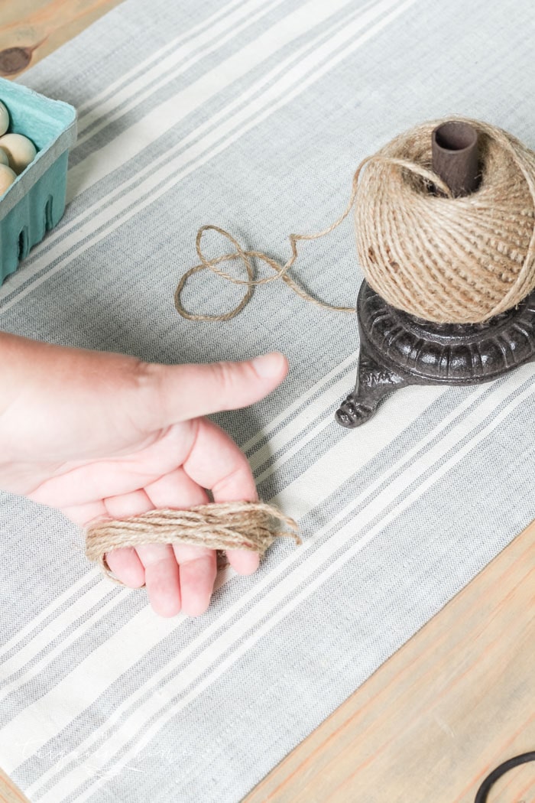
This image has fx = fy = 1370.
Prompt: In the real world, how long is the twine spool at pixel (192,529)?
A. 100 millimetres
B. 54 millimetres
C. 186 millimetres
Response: A

